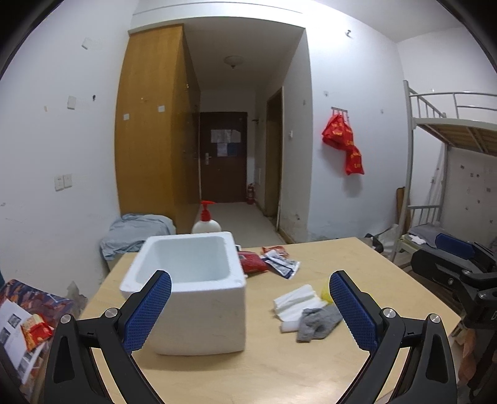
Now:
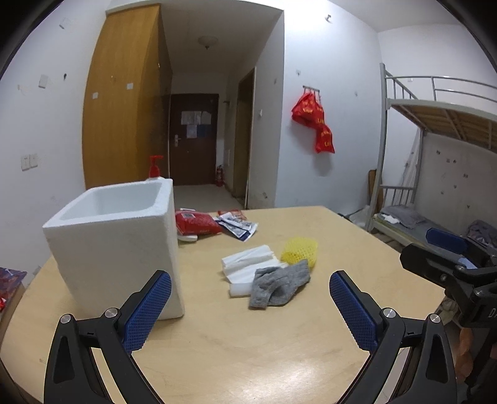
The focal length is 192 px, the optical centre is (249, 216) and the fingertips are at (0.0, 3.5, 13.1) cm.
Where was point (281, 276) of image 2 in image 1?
[324, 316]
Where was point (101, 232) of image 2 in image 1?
[188, 299]
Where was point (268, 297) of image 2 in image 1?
[313, 333]
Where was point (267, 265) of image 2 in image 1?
[311, 304]
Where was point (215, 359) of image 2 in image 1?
[272, 382]
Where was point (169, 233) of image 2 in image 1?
[245, 296]
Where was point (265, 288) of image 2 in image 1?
[310, 325]
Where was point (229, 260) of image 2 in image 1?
[279, 301]
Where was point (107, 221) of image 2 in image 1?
[195, 291]
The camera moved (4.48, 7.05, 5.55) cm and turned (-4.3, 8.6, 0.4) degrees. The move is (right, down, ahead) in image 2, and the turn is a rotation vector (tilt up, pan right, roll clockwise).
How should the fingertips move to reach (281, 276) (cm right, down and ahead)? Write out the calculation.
In image 1: (324, 316)
Lens distortion: too large to triangulate
Depth by eye ~ 27.6 cm
Right of the camera ~ 4.8 cm
Down from the camera ~ 9.0 cm
Offset = (right, down, depth) - fingertips = (4.8, 9.0, 27.6) - (0.0, 3.5, 13.1) = (4.8, 5.5, 14.5) cm
If I closed now, would that point be between the fingertips? no
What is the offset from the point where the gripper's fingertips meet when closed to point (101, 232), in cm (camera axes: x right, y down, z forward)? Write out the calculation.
In image 1: (188, 299)
Lens distortion: too large to triangulate
Depth by eye ~ 15.3 cm
Right of the camera ~ -15.2 cm
Down from the camera ~ 1.7 cm
Offset = (right, down, depth) - fingertips = (-15.2, 1.7, 15.3) - (0.0, 3.5, 13.1) = (-15.2, -1.8, 2.2) cm
If I closed now, would that point be between the fingertips? no
